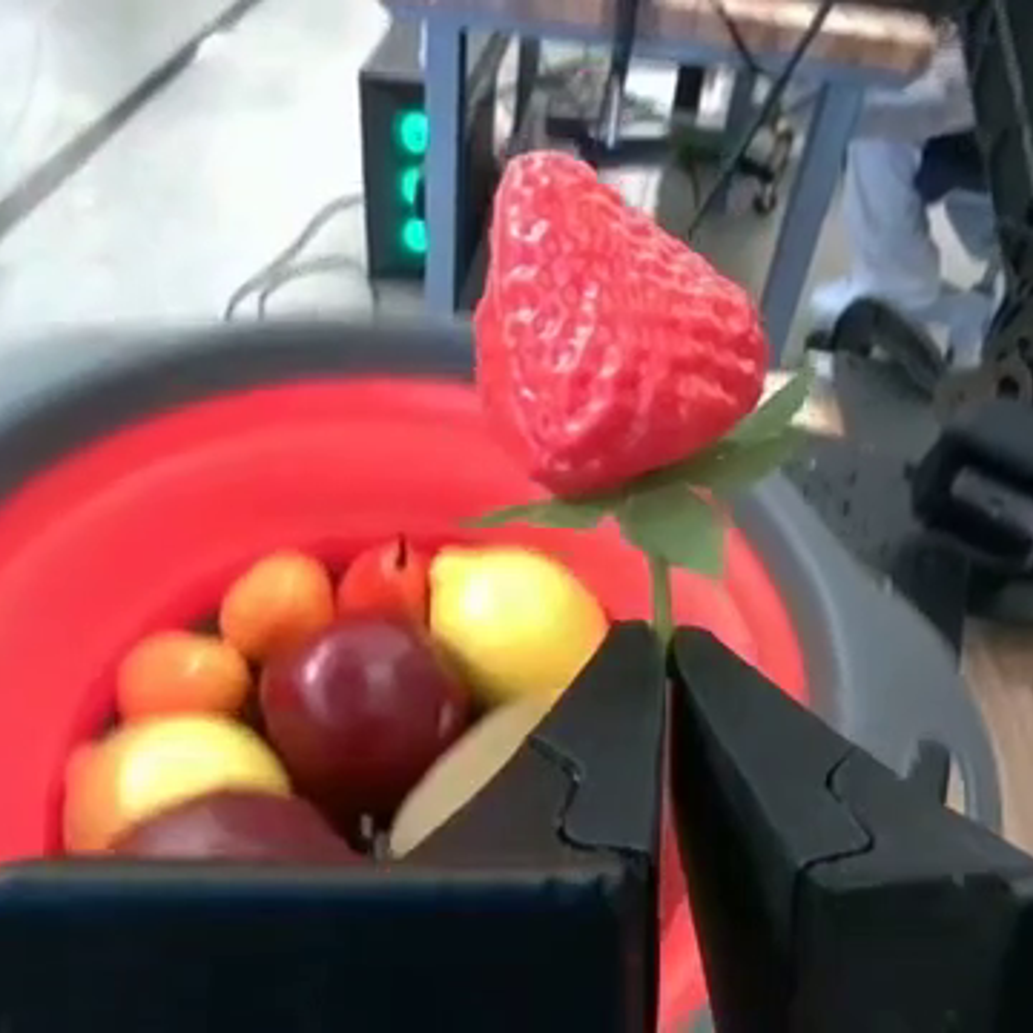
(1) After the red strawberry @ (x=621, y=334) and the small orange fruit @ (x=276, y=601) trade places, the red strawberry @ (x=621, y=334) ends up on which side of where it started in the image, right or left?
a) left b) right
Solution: a) left
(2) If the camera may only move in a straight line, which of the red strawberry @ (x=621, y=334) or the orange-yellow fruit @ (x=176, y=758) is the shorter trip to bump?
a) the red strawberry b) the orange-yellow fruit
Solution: a) the red strawberry
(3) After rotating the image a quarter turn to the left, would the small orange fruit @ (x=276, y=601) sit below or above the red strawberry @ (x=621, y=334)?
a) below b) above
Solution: a) below
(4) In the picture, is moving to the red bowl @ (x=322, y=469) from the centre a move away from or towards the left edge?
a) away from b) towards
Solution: b) towards
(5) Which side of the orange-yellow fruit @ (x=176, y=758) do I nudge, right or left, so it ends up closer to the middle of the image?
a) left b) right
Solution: a) left
